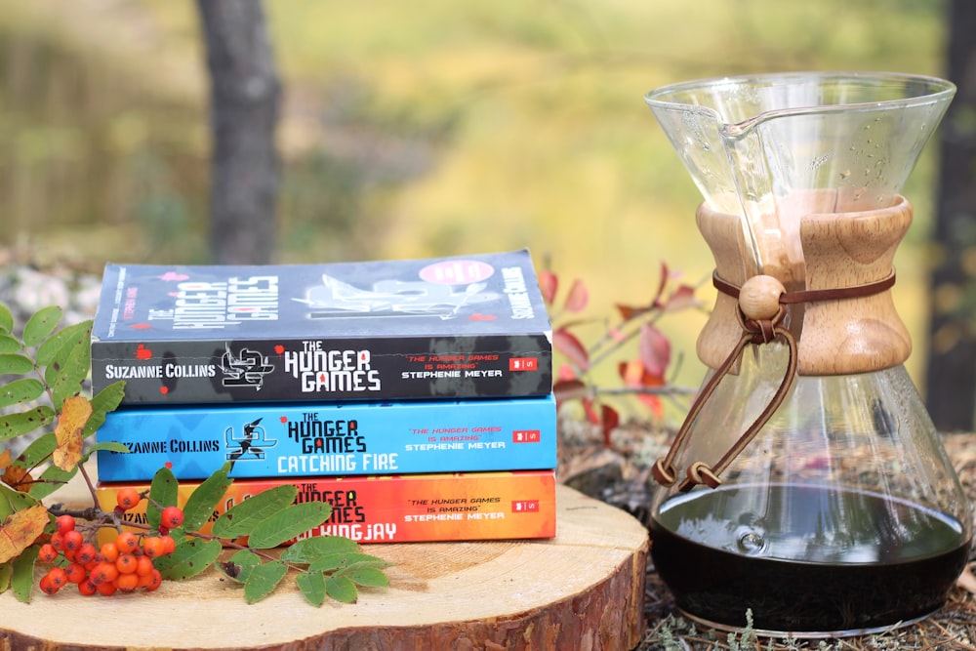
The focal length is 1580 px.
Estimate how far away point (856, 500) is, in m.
0.699
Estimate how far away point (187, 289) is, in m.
0.725
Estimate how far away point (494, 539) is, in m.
0.702
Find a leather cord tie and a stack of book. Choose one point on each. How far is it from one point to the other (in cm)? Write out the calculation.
Leather cord tie: at (754, 335), depth ≈ 67.5 cm
Stack of book: at (338, 391), depth ≈ 68.0 cm
Gap across the image ≈ 18.1 cm
Depth gap = 68.0 - 67.5 = 0.5 cm
Total distance = √(gap across the image² + depth gap²) = √(18.1² + 0.5²) = 18.1 cm
